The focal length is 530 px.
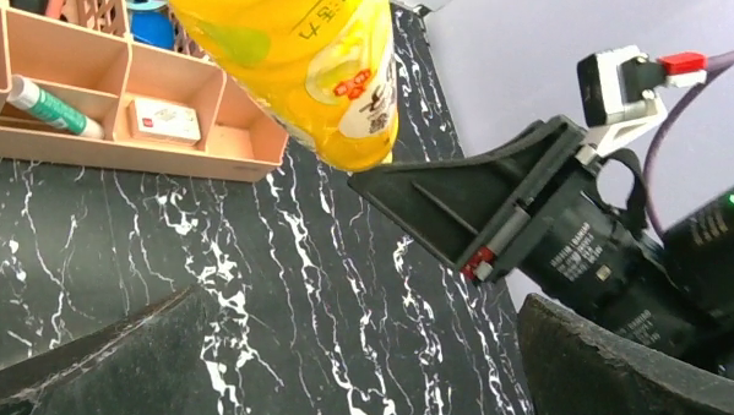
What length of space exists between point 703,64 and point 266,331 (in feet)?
1.29

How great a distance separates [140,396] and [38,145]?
1.138 feet

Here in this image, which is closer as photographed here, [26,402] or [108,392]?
[26,402]

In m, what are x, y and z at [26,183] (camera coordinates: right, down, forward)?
(-0.254, -0.018, 0.392)

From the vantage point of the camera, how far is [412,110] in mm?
819

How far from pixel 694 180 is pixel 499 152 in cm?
51.2

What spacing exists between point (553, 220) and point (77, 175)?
1.182ft

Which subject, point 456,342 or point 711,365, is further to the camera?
point 456,342

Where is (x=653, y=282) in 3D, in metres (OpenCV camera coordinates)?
(0.156, 0.041, 0.285)

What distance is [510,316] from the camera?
0.80 metres

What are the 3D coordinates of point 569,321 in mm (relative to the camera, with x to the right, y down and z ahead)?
(45, 25, 115)

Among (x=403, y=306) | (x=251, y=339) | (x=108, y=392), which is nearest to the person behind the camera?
(x=108, y=392)

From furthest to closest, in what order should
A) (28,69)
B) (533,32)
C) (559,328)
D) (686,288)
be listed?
(533,32) → (28,69) → (686,288) → (559,328)

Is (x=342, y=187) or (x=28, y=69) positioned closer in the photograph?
(x=28, y=69)

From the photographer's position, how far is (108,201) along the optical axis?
16.97 inches

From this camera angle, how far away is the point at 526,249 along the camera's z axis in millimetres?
279

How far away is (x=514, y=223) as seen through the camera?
0.922 feet

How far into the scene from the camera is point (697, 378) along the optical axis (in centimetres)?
8.5

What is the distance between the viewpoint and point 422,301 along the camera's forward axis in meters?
0.67

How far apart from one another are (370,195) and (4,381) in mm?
228

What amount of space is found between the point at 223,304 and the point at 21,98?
0.730 feet

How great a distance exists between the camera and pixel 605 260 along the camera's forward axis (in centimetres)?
28.5

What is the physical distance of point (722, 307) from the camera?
0.858 ft
